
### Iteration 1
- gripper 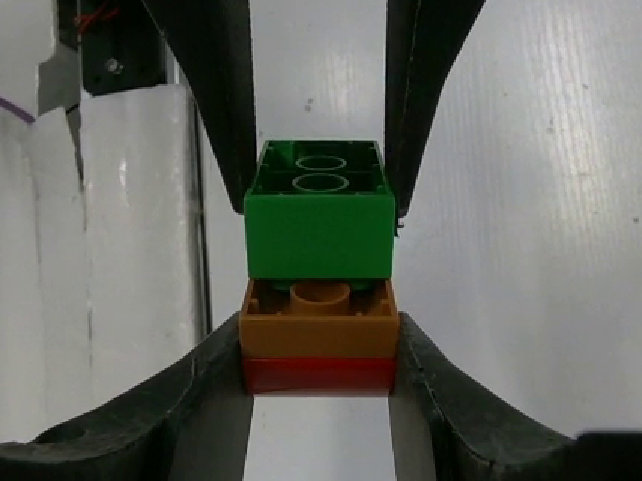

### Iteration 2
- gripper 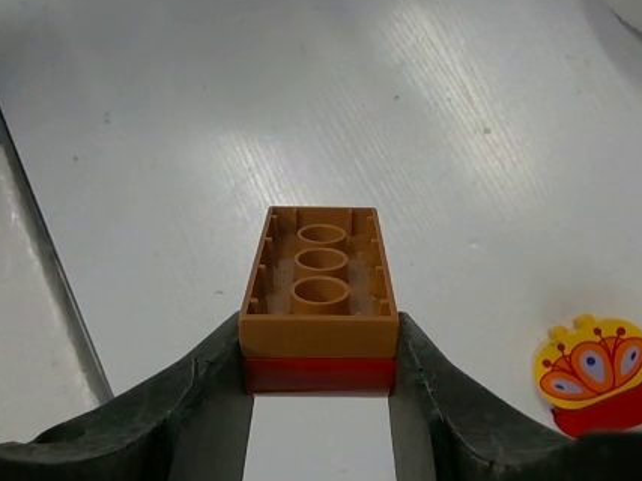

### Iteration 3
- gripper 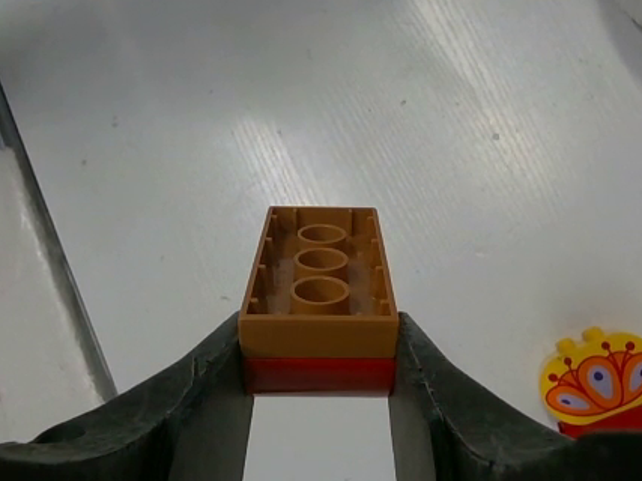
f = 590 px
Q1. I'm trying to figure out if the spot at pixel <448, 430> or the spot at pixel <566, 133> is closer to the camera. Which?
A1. The spot at pixel <448, 430>

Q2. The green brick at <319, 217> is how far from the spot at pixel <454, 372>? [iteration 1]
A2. Approximately 43 millimetres

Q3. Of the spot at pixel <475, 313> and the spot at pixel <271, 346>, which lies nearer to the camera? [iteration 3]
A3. The spot at pixel <271, 346>

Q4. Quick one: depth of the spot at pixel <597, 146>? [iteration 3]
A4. Approximately 342 millimetres

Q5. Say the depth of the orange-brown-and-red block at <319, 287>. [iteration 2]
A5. Approximately 132 millimetres

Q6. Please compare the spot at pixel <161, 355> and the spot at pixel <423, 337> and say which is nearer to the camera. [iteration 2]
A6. The spot at pixel <423, 337>

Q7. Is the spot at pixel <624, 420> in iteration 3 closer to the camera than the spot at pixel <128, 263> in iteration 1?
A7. Yes

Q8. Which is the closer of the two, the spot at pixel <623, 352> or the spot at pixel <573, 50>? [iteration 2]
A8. The spot at pixel <623, 352>

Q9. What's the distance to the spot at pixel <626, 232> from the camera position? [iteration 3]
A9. Approximately 333 millimetres

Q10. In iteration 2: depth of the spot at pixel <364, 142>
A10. Approximately 394 millimetres

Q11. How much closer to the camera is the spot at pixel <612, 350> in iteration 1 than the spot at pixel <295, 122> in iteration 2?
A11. 73 millimetres

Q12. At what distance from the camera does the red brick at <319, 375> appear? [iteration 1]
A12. Approximately 123 millimetres

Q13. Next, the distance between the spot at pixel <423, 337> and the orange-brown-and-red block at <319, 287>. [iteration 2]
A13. Approximately 25 millimetres

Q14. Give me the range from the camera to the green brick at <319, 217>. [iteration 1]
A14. Approximately 125 millimetres

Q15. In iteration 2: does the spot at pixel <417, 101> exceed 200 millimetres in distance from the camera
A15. Yes

